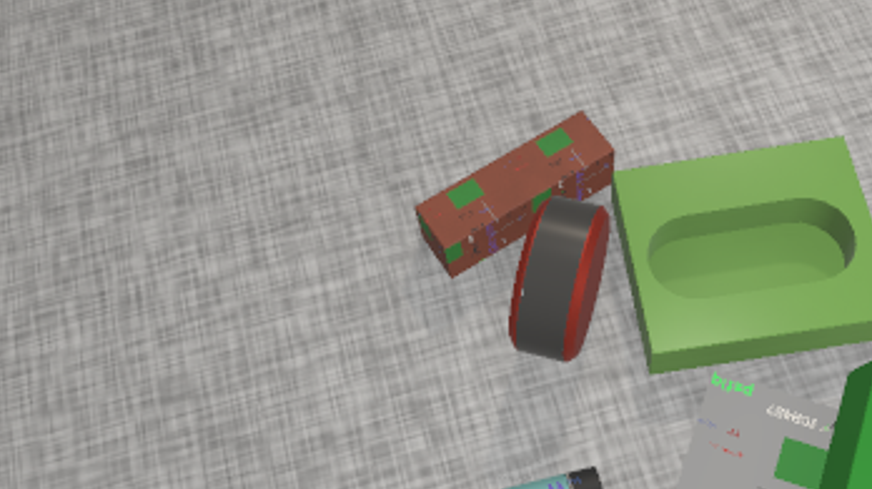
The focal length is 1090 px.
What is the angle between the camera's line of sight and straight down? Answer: 29 deg
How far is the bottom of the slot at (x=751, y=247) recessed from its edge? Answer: 28 millimetres
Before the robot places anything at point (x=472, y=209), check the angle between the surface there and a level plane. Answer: 0 deg
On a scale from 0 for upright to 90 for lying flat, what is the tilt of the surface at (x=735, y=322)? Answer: 90 deg
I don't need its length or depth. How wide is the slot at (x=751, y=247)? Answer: 52 millimetres
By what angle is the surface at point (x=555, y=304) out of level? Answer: 44 deg
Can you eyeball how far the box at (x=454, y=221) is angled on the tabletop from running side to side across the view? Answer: 31 deg
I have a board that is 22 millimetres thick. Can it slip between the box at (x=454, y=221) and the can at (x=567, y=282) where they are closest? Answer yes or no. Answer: no
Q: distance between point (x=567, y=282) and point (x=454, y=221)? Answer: 96 millimetres
